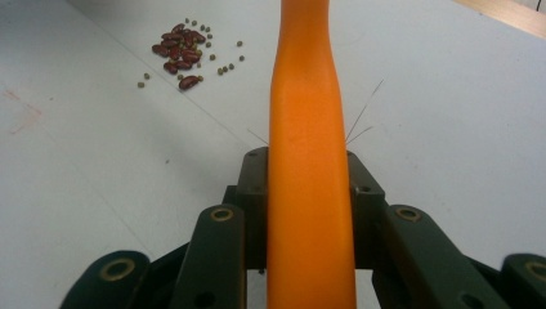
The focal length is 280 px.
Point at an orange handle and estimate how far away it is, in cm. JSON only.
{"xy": [309, 223], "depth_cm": 7.3}
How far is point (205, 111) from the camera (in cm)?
21.8
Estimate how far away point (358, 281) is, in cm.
16.9
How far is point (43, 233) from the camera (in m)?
0.166
